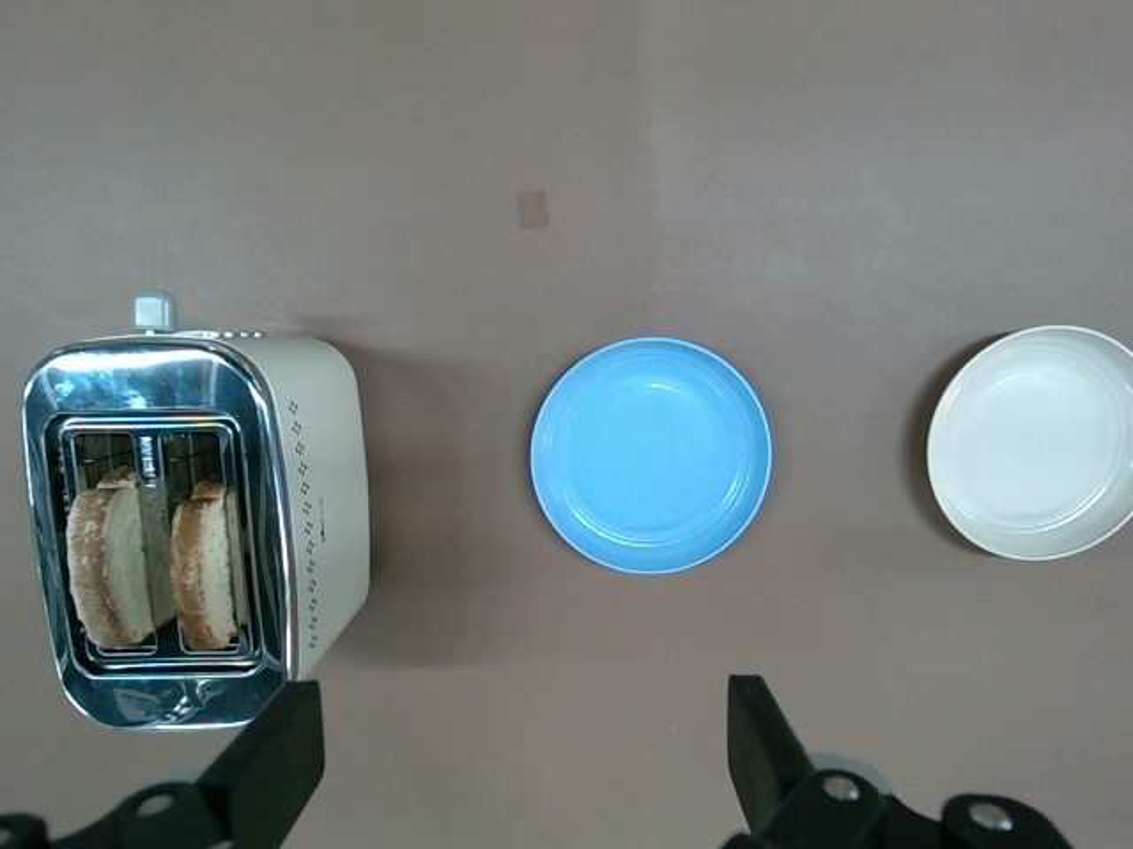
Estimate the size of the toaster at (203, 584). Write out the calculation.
Physical size ≈ 24.9 cm
Edge pixels: (186, 332), (214, 725)
Apparent size = √((214 − 186)² + (725 − 332)²) = 394 px
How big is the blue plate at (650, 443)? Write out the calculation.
Physical size ≈ 19.8 cm
Edge pixels: (531, 455), (770, 455)
Apparent size = 770 − 531 = 239 px
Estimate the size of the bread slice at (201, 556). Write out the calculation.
Physical size ≈ 9.7 cm
Edge pixels: (198, 483), (205, 650)
Apparent size = √((205 − 198)² + (650 − 483)²) = 167 px
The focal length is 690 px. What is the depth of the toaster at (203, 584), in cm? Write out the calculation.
Distance = focal length × physical size ÷ apparent size = 690 × 24.9 ÷ 394 = 43.6 cm
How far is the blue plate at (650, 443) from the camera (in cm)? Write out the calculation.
Distance = focal length × physical size ÷ apparent size = 690 × 19.8 ÷ 239 = 57.2 cm
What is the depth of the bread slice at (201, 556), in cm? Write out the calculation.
Distance = focal length × physical size ÷ apparent size = 690 × 9.7 ÷ 167 = 40.1 cm
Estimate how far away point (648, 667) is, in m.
0.616
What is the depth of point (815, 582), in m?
0.604
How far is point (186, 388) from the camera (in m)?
0.397
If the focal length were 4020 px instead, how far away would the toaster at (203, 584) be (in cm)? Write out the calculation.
Distance = focal length × physical size ÷ apparent size = 4020 × 24.9 ÷ 394 = 254.1 cm
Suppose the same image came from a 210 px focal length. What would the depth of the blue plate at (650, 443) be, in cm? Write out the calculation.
Distance = focal length × physical size ÷ apparent size = 210 × 19.8 ÷ 239 = 17.4 cm
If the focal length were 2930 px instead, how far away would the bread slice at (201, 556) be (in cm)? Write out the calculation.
Distance = focal length × physical size ÷ apparent size = 2930 × 9.7 ÷ 167 = 170.2 cm
